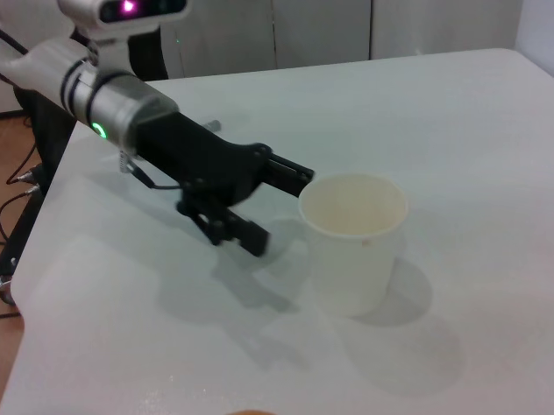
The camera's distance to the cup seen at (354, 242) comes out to 32.7 centimeters.
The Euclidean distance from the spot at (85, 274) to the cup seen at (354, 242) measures 23.6 centimeters.
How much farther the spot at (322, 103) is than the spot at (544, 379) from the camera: 32.9 centimeters.
